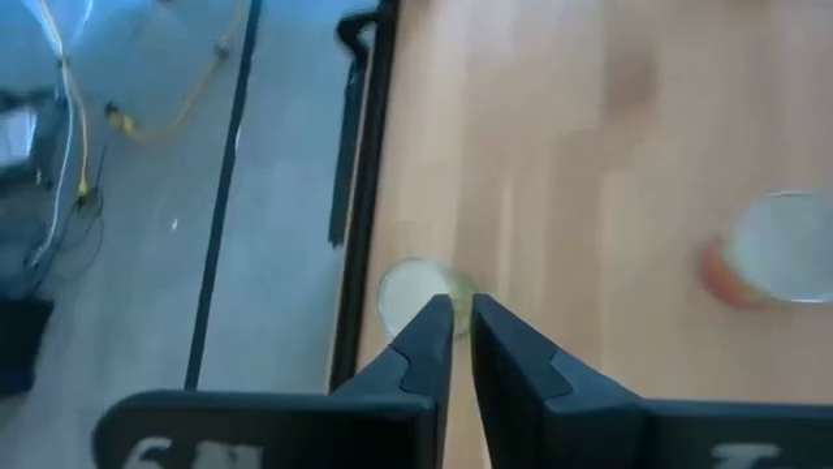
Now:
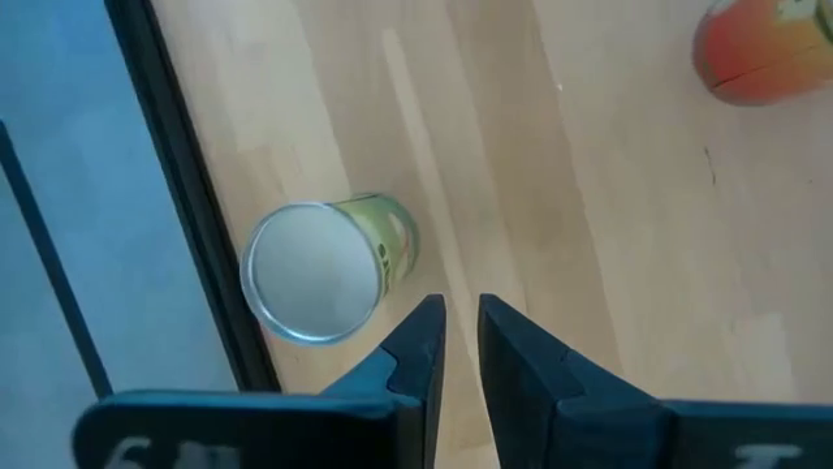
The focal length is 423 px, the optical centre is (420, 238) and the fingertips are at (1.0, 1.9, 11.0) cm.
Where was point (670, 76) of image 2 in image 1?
[678, 273]
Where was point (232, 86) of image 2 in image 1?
[408, 181]
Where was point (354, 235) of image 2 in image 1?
[444, 289]
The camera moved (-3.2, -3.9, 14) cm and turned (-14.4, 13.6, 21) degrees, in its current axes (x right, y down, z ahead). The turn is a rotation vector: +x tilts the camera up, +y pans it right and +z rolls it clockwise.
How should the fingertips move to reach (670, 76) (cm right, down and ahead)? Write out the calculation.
In image 1: (678, 273)
Lens distortion: small
Without the rotation = (678, 273) rotated by (14.4, -13.6, -21) degrees = (541, 98)
Parallax in x = 541 - 670 = -129 px
Pixels from centre = 541 - 420 = 121 px
Depth = (focal length · move right - pixels from centre · move ahead) / parallax = (423 · (-3.2) - 121 · 14) / (-129) = (-1353.6 - 1694) / (-129) = -3047.6 / (-129) = 23.6 cm
Right of the camera ≈ 14.2 cm
Down from the camera ≈ -9.2 cm
Offset = (right, down, depth) - fingertips = (14.2, -9.2, 23.6) - (1.0, 1.9, 11.0) = (13.2, -11.1, 12.6) cm
Between the fingers? no
